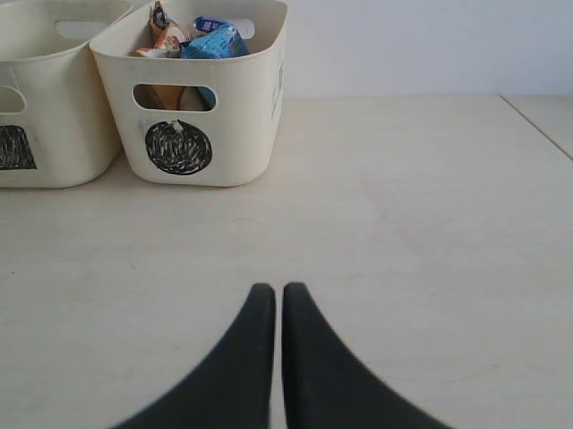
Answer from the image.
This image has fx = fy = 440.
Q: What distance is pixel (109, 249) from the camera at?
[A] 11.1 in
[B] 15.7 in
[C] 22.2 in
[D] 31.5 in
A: B
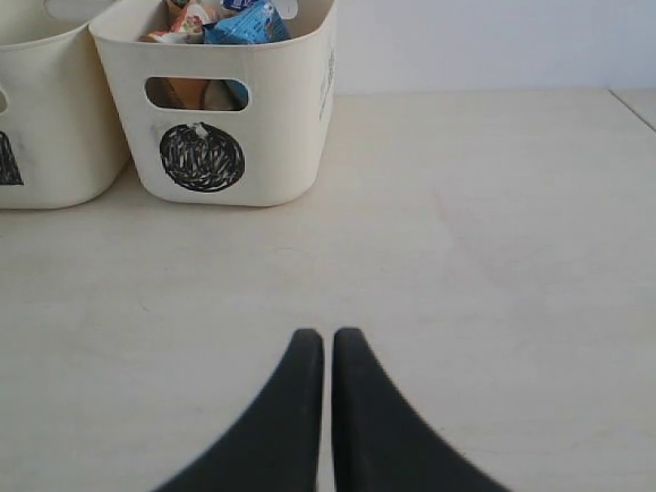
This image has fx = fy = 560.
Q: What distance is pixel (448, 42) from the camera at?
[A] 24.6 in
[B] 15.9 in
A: A
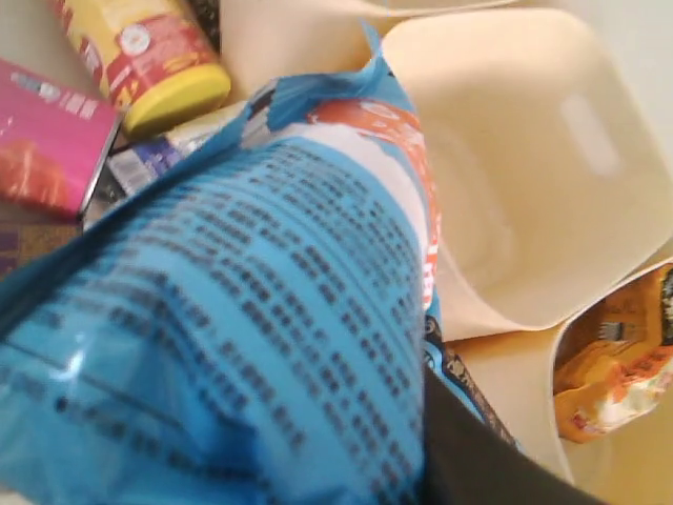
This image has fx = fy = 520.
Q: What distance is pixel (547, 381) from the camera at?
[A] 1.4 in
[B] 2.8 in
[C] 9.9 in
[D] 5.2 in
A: C
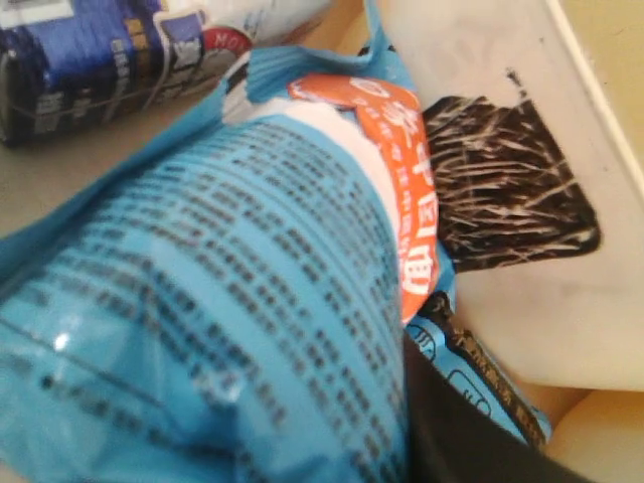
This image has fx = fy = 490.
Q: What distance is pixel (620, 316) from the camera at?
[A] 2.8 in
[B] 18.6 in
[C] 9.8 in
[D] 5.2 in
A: D
